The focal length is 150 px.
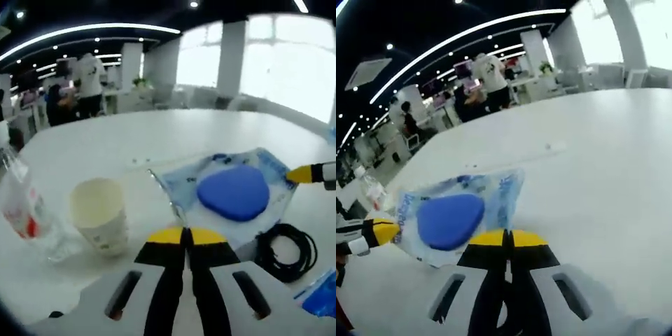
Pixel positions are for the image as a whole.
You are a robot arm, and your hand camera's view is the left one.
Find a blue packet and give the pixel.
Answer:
(330, 294)

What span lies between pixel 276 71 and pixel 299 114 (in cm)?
79.8

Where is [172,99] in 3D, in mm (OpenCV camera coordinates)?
(62, -1284, 2569)

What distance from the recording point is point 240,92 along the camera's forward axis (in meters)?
2.22

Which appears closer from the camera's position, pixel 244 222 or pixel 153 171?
pixel 244 222

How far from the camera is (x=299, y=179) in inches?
5.82

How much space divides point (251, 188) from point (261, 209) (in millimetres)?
32

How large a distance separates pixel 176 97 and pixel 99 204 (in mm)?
2776

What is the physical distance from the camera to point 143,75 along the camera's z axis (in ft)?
17.02

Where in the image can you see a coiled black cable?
(288,252)

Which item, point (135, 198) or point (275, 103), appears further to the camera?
point (275, 103)

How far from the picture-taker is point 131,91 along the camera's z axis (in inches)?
100.01

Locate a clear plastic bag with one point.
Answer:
[263,168]

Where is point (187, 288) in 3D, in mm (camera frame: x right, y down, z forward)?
(16, 133, 124)

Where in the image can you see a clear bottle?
(21, 203)

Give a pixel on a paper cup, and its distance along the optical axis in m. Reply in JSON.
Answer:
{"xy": [100, 213], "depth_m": 0.126}

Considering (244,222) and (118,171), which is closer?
(244,222)

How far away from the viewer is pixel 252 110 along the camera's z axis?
7.001 feet

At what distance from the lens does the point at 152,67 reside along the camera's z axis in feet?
15.97

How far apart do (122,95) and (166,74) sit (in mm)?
2435

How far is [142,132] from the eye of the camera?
52.0cm

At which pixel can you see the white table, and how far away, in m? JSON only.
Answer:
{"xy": [130, 137], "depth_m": 0.484}

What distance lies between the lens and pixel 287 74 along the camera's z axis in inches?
52.93
